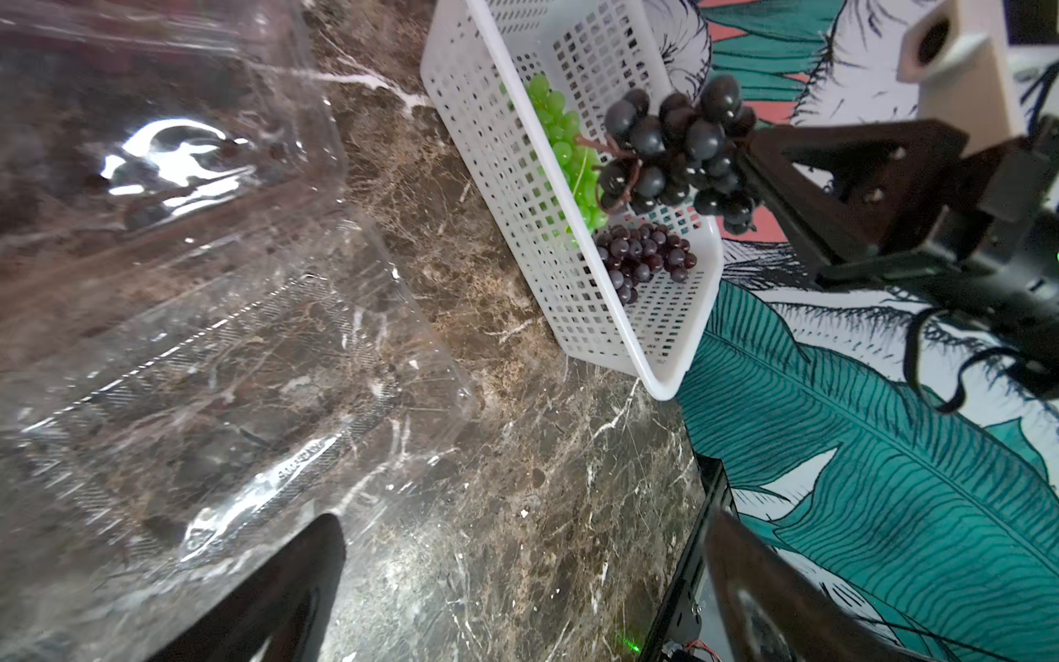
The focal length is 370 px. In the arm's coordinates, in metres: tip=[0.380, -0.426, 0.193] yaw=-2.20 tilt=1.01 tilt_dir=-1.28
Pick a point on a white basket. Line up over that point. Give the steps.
White basket: at (494, 42)
Where the gripper would land: (313, 475)
Offset right in the image ≈ 0.033 m
Offset up in the image ≈ 0.225 m
Image right, in the arm's axes = (cos(yaw), sin(yaw)) = (cos(-2.20), sin(-2.20)) = (-0.589, -0.808)
Image up, in the arm's axes = (-sin(yaw), cos(yaw)) = (0.808, -0.589)
Move = offset right × image right + offset up × image up = 0.033 × (-0.589, -0.808) + 0.225 × (0.808, -0.589) = (0.162, -0.159) m
Goal = tip + move = (0.380, -0.426) + (0.162, -0.159) = (0.542, -0.585) m
Length of the move = √(0.162² + (-0.159)²) = 0.227 m
Already lined up (within 0.02 m)? 0.227 ≥ 0.02, so no
